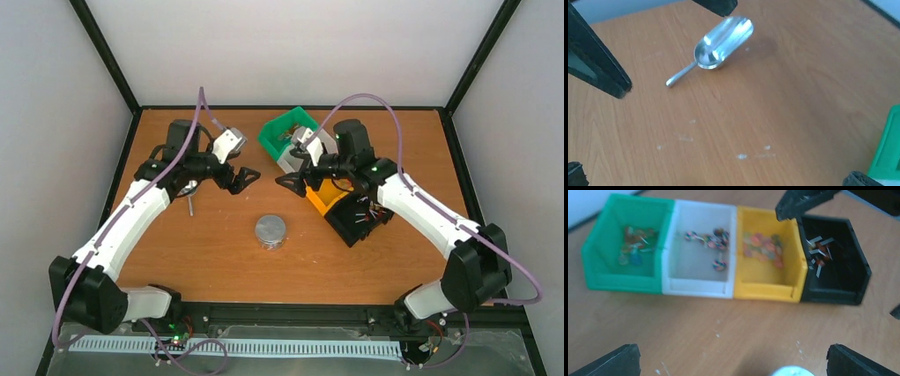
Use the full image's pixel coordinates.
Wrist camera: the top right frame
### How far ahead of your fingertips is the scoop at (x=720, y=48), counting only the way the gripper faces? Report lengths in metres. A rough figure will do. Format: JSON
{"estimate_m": 0.37}

